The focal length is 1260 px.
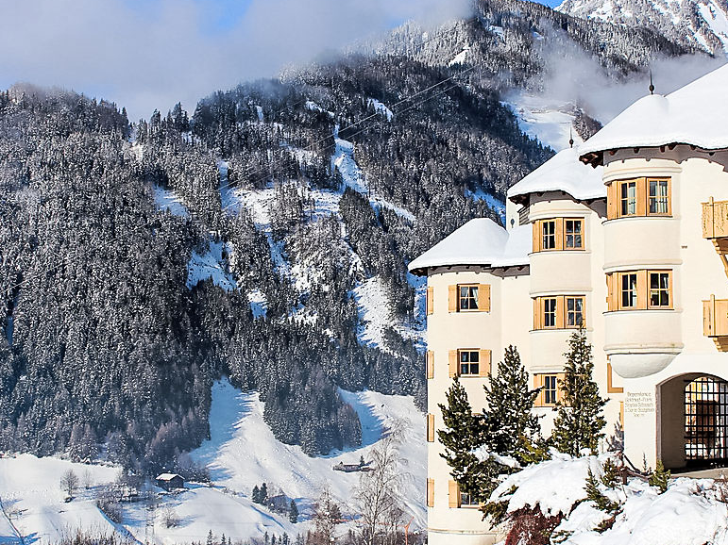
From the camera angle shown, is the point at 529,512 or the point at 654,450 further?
the point at 654,450

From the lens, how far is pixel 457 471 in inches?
1405

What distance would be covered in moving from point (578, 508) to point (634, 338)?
13.1 meters

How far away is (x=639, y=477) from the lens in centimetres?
3070

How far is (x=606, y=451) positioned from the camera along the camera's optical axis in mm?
34525

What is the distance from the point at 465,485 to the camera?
3431 centimetres

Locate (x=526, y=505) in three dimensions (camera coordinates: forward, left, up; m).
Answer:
(27.15, -3.51, -5.04)

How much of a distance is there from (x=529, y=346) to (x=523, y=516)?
21.2 metres

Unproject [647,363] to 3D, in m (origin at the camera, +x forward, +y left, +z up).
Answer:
(37.58, -8.47, -2.72)

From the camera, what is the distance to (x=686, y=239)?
37622mm

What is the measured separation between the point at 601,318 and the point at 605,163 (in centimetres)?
702

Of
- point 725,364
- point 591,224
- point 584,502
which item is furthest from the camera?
point 591,224

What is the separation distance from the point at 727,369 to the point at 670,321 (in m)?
2.20

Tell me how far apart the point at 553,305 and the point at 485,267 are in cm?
632

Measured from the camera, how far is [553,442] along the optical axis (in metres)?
34.4

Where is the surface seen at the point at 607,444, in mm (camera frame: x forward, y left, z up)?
(40790, -7903, -5589)

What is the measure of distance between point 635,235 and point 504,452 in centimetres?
775

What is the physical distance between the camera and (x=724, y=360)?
120ft

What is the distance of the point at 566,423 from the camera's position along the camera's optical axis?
34.7m

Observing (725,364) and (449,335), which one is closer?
(725,364)

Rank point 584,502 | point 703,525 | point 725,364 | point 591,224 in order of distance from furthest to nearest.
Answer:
point 591,224, point 725,364, point 584,502, point 703,525

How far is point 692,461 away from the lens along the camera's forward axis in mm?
42687
